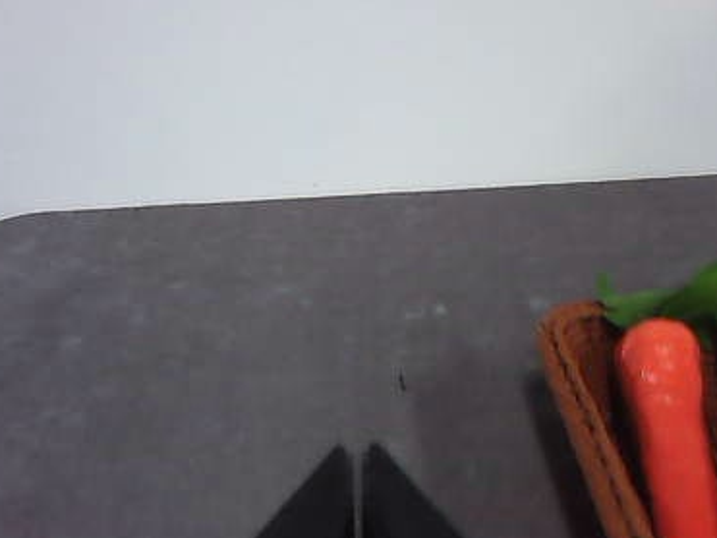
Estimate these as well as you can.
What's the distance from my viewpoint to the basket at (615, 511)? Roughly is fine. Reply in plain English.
324 mm.
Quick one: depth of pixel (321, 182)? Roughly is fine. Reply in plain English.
Roughly 761 mm.
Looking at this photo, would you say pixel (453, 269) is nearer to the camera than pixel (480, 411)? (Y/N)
N
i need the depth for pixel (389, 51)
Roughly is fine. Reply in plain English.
707 mm, roughly.
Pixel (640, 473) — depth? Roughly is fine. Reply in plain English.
It's roughly 387 mm from the lens.
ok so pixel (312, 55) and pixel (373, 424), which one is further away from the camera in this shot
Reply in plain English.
The farther one is pixel (312, 55).
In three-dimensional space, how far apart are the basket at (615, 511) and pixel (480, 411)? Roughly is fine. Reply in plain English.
It's about 165 mm.
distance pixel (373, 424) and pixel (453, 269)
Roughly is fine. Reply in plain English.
Close to 187 mm.
